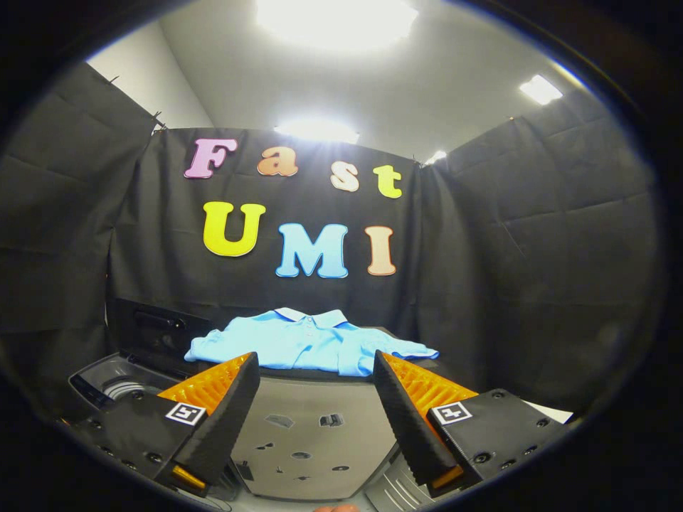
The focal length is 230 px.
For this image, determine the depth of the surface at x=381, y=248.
49.4 in
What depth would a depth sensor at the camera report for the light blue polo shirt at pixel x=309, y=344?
14.2 in
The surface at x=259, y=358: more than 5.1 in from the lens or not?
yes
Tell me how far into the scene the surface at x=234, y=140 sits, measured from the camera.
44.5 in
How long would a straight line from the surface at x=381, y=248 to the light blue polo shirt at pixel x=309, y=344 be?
37.7 in
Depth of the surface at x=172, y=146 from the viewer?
37.6 in
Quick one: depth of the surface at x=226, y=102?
73.1 in
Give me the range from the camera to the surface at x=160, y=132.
36.6 in
